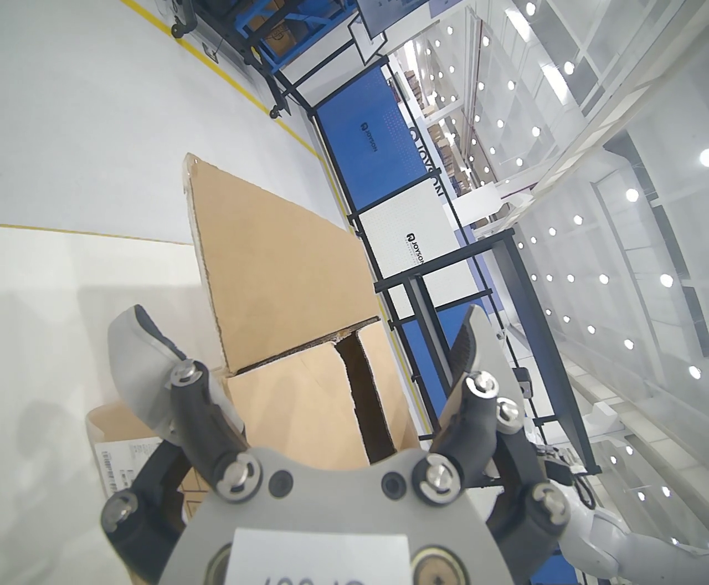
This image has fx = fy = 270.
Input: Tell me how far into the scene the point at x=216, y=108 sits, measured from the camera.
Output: Its depth is about 1656 mm.
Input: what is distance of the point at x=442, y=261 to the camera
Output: The camera is 855 mm from the point at x=442, y=261.
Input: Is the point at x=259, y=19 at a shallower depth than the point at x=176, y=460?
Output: No
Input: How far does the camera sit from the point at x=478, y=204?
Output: The camera is 4535 mm from the point at x=478, y=204.
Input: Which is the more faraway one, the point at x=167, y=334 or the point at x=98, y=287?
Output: The point at x=167, y=334 is more distant.
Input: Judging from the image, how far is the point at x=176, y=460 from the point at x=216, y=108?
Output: 2159 mm or so.
